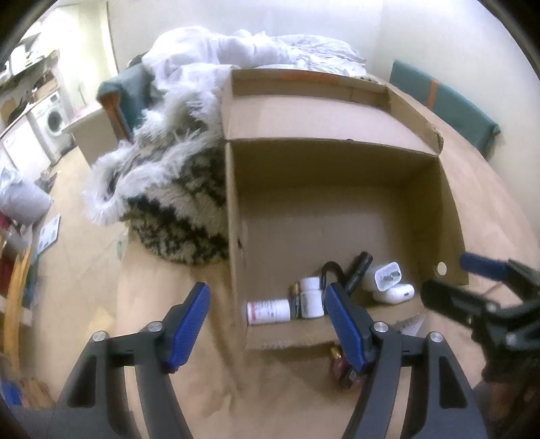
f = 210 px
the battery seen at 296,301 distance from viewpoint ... 23.3 centimetres
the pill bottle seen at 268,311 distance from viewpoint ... 21.4 centimetres
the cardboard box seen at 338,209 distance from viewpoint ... 28.0 centimetres
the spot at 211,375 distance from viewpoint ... 18.4 centimetres
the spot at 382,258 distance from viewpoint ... 26.3 centimetres
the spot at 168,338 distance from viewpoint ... 6.8 centimetres
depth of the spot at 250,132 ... 19.0 centimetres
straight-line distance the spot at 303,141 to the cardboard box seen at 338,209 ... 12.6 centimetres
